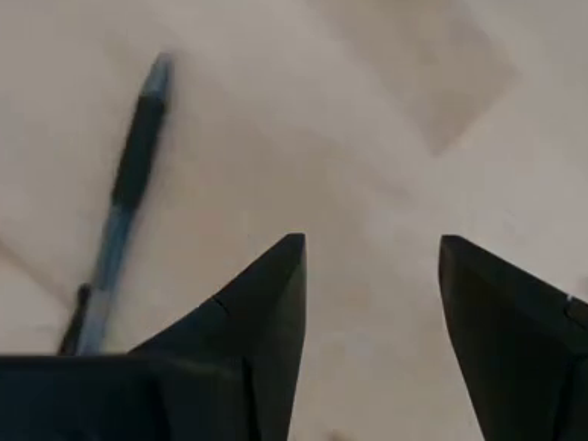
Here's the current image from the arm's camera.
The sideways correction needed to align the end effector with the grey pen at (82, 339) is 10 cm left.
Along the tool axis, the grey pen at (82, 339) sits beyond the tool tip by 5 cm.
